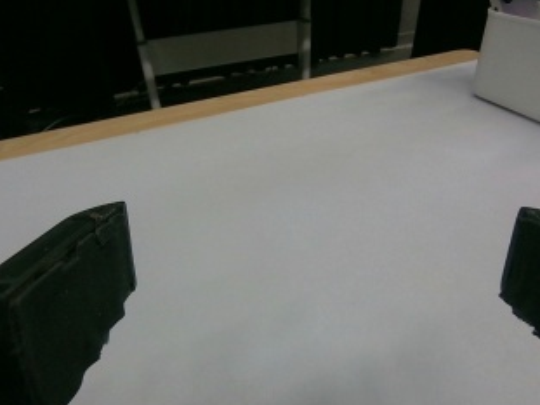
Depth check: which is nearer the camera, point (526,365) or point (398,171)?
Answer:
point (526,365)
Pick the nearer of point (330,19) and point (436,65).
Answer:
point (436,65)
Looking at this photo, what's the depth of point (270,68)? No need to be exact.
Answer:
89 inches
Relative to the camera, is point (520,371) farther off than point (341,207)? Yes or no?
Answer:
no
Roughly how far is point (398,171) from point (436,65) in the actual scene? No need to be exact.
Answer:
14 inches
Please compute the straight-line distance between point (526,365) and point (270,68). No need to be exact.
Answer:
89 inches
